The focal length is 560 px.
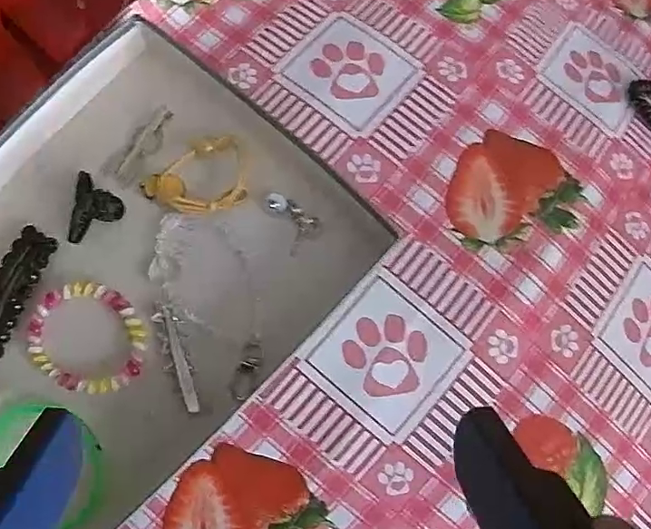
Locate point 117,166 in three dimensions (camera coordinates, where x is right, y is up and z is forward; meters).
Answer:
(-0.122, 0.058, 0.309)

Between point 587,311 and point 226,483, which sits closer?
point 226,483

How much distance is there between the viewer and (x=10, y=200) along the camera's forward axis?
0.995 ft

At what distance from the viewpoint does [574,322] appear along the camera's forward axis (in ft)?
0.999

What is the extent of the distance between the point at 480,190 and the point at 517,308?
0.073m

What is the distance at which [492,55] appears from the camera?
341mm

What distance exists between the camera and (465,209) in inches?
12.49

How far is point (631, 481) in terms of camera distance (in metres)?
0.285

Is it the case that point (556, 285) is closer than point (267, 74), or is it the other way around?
point (556, 285)

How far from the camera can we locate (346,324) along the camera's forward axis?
301 mm

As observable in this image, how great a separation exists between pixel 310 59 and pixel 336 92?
2.9 cm

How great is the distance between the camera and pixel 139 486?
27.0 centimetres

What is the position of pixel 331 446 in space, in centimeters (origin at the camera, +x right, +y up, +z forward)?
(0.4, -9.7, 28.6)

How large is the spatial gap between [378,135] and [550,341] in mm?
157

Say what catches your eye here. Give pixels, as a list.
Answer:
- green bangle (8,413)

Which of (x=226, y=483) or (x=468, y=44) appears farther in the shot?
(x=468, y=44)

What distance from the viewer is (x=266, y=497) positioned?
27.9 cm

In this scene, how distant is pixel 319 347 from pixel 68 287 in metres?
0.144
